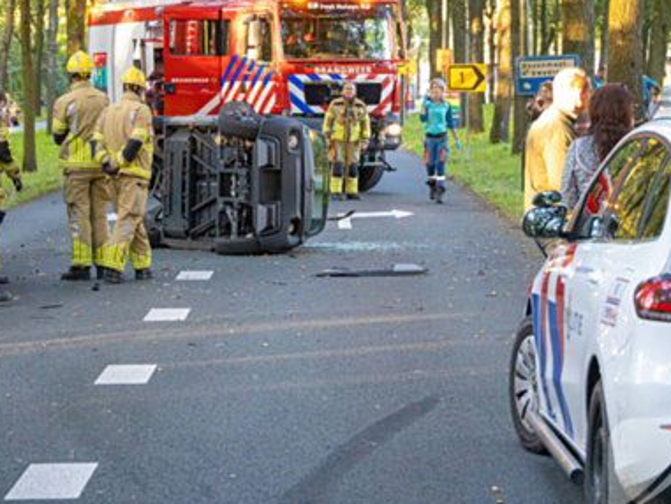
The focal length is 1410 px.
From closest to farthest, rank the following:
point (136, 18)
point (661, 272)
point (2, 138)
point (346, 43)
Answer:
point (661, 272) < point (2, 138) < point (346, 43) < point (136, 18)

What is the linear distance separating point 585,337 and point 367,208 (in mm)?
15532

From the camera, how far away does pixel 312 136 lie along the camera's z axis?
14.7 m

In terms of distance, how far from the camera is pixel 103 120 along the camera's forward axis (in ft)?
41.1

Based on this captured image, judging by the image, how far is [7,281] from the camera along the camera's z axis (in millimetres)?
12623

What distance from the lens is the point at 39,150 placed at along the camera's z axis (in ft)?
129

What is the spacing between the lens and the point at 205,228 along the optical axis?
15.2m

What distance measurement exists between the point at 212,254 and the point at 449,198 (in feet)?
26.1

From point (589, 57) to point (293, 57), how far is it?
617cm

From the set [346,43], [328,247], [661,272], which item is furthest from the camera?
[346,43]

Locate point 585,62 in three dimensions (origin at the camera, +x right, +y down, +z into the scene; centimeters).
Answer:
(346, -262, 1961)

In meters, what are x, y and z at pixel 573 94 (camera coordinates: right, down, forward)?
(1.54, -1.02, 9.20)

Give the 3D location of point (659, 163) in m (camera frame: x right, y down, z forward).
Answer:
(1.18, -0.33, 5.20)

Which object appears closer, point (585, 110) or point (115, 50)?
point (585, 110)

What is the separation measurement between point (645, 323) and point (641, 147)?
4.28ft

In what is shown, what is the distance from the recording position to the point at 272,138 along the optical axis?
46.4ft

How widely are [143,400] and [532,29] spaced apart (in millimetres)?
45151

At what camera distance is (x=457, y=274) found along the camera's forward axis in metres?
13.1

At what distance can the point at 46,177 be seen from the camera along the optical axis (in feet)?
91.8

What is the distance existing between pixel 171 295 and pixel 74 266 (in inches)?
56.2

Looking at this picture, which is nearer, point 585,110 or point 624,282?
point 624,282

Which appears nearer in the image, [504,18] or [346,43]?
[346,43]

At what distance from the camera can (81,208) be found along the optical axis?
1267cm
